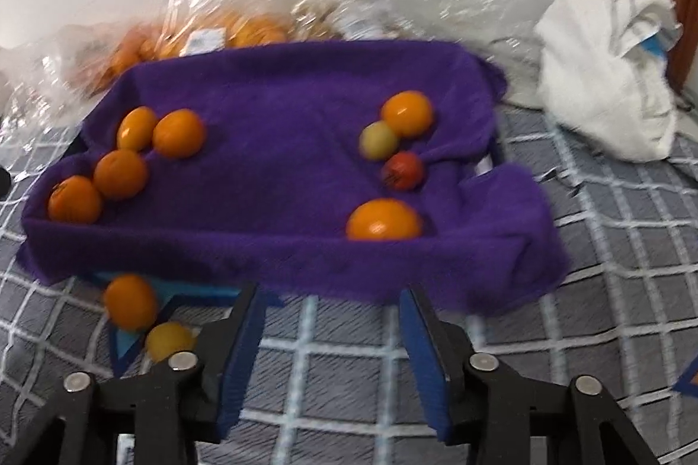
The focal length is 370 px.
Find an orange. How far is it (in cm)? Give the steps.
Pixel: (407, 112)
Opposite edges: (391, 96), (426, 131)
Size in the image = sqrt((426 - 391)**2 + (131 - 96)**2) = 49 px
Real size ~ 3.4 cm
Depth = focal length * real size / size in the image = 370 * 3.4 / 49 = 25.7 cm
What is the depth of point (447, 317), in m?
0.17
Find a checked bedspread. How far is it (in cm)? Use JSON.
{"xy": [383, 417], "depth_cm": 14.1}
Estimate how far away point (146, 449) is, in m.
0.05
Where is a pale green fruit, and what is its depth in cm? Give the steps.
Pixel: (377, 140)
Opposite edges: (362, 156), (391, 129)
Size in the image = sqrt((391 - 362)**2 + (156 - 129)**2) = 40 px
Real size ~ 2.6 cm
Depth = focal length * real size / size in the image = 370 * 2.6 / 40 = 24.1 cm
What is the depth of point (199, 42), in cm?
36.6
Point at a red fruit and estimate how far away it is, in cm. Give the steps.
Pixel: (402, 170)
Opposite edges: (387, 184), (420, 160)
Size in the image = sqrt((420 - 387)**2 + (184 - 160)**2) = 41 px
Real size ~ 2.5 cm
Depth = focal length * real size / size in the image = 370 * 2.5 / 41 = 22.6 cm
